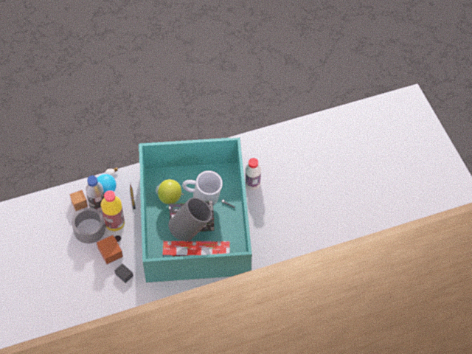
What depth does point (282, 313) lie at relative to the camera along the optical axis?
8.451 ft

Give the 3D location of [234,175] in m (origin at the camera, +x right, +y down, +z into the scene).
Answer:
(-0.003, -0.006, 3.065)

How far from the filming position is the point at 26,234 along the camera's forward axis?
295.1 cm

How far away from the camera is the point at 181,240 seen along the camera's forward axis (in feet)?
9.26

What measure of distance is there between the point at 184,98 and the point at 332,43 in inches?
27.83

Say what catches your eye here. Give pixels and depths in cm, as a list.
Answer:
- box (194, 248): 287.8 cm

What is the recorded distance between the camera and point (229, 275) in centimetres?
286.5

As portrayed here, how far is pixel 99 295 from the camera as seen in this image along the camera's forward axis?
111.78 inches

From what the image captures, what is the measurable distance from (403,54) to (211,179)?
171.3 cm

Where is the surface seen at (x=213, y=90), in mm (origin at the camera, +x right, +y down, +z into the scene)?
(-95, -364, 4255)

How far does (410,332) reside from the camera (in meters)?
2.99

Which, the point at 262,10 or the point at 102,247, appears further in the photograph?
the point at 262,10

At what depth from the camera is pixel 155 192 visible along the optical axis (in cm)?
302.9

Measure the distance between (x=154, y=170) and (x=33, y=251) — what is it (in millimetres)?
437

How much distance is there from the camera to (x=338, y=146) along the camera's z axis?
3.13 m

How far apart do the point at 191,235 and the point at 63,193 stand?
0.46 metres

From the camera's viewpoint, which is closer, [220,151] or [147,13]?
[220,151]

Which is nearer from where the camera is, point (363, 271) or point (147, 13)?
point (363, 271)
